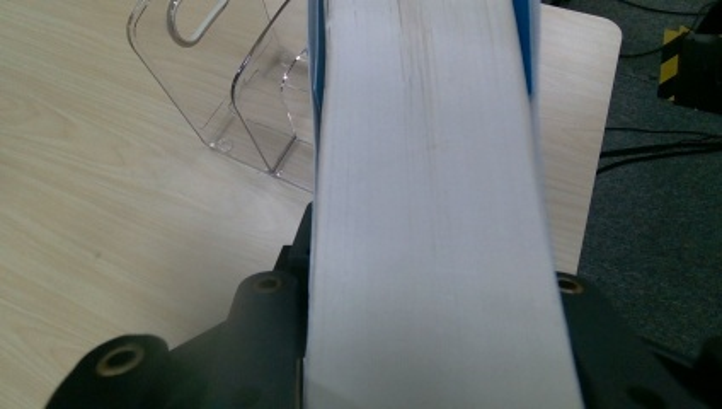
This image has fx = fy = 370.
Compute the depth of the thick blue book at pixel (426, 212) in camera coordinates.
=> I'd say 0.073 m.
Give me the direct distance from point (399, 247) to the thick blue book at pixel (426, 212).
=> Approximately 0.009 m.
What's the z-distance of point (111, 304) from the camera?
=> Its depth is about 0.319 m.
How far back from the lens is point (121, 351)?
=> I'd say 0.064 m.
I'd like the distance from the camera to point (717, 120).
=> Roughly 1.175 m from the viewpoint.
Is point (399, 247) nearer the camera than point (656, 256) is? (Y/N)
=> Y
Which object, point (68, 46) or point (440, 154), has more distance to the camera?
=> Point (68, 46).
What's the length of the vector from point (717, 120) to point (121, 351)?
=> Straight line: 1.648 m.
